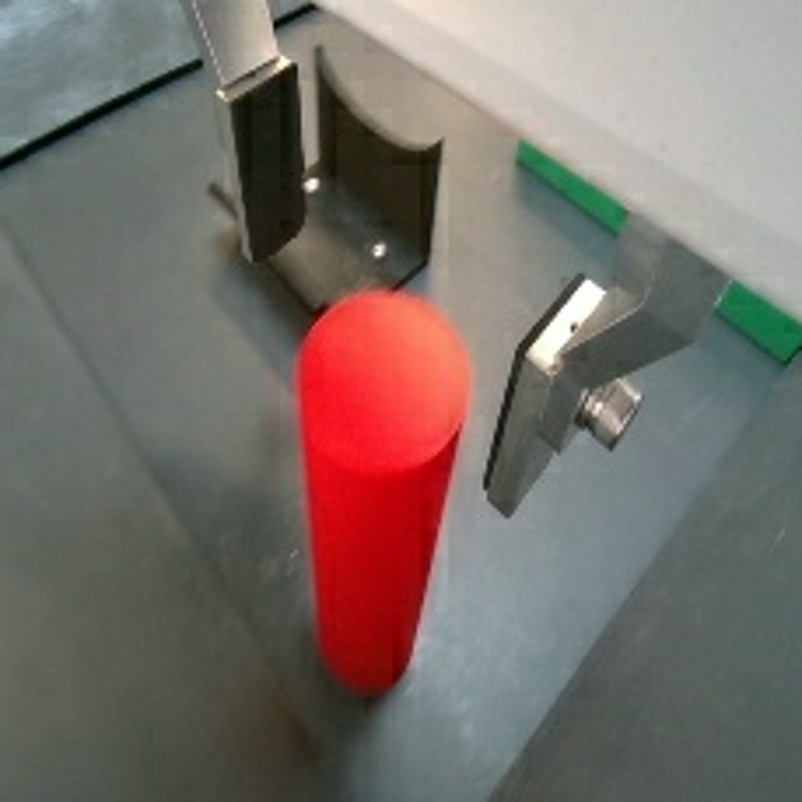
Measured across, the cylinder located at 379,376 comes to 40 mm.
